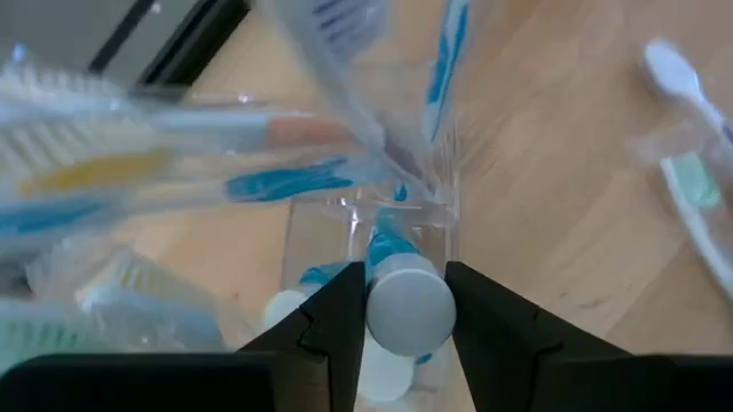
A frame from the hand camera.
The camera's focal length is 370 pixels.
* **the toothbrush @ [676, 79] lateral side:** right
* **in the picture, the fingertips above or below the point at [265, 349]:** above
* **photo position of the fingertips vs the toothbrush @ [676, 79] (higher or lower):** lower
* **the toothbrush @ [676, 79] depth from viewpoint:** 19.5cm
